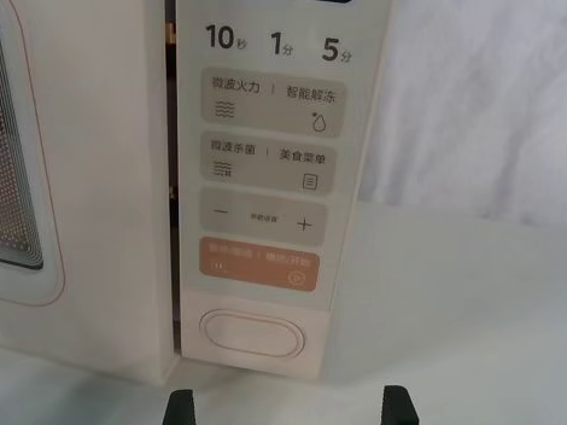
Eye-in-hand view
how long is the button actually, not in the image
Roughly 5.7 centimeters.
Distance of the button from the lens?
Roughly 26.1 centimeters.
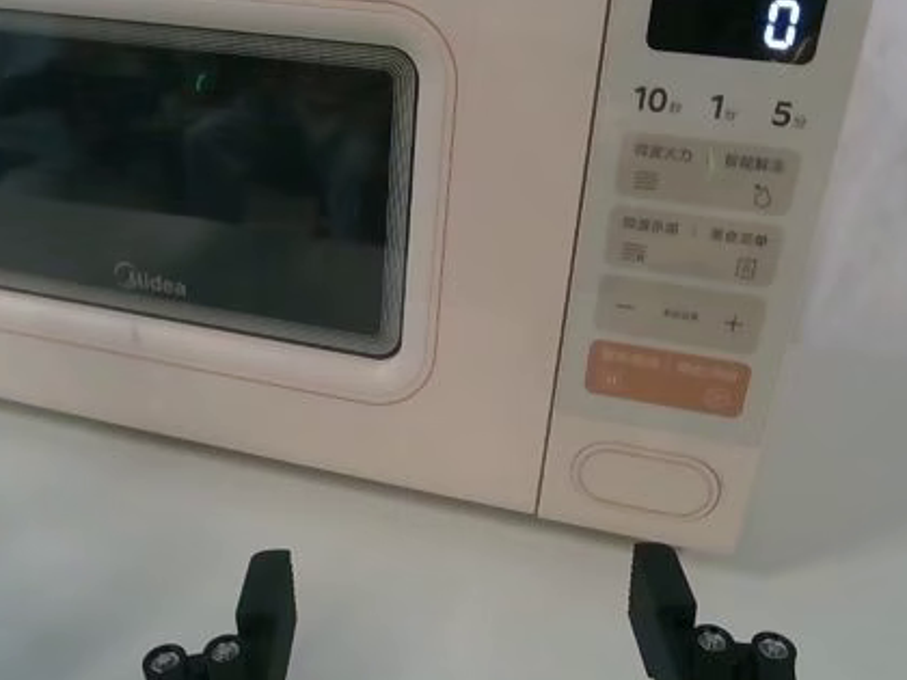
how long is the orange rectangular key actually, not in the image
Roughly 5.9 centimeters.
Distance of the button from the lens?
Roughly 34.0 centimeters.
